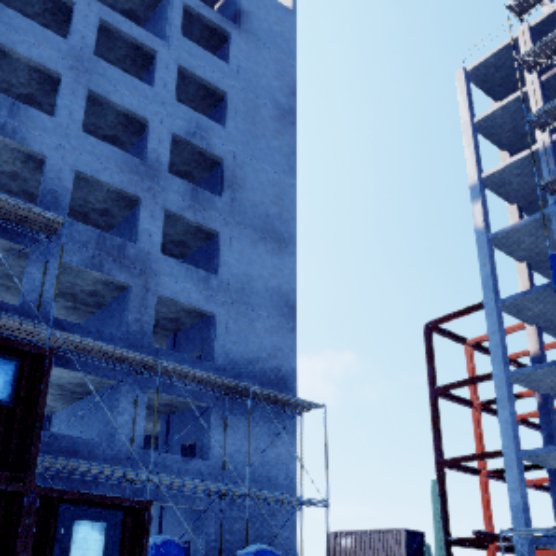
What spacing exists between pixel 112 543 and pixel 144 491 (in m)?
9.67

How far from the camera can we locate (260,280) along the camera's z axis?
90.0 feet

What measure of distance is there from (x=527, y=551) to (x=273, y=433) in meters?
12.8

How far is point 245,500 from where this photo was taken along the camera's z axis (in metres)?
22.1

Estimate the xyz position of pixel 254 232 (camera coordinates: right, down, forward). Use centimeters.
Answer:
(-127, -196, 2837)

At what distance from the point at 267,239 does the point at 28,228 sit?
38.1ft

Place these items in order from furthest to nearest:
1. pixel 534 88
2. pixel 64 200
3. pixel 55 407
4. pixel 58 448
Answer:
pixel 534 88 → pixel 55 407 → pixel 64 200 → pixel 58 448

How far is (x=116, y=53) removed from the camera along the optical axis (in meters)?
29.0

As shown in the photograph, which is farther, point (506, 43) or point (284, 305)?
point (506, 43)

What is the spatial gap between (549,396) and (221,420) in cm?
1940

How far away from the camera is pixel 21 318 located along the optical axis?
17333mm

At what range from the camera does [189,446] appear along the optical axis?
1031 inches

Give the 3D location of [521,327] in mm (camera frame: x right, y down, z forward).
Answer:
(13551, 3082, 35681)

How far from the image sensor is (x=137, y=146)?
92.0 feet

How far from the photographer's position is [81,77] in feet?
81.3

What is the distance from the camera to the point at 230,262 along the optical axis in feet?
87.3

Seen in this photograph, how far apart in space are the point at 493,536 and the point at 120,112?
25.9 metres

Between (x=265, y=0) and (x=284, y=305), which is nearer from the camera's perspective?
(x=284, y=305)

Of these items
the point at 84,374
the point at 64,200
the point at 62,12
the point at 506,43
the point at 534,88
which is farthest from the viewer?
the point at 506,43

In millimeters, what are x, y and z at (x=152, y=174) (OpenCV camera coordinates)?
(-5447, -4214, 25416)

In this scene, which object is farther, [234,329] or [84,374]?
[234,329]

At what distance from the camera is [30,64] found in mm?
23699

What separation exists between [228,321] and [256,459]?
19.3ft
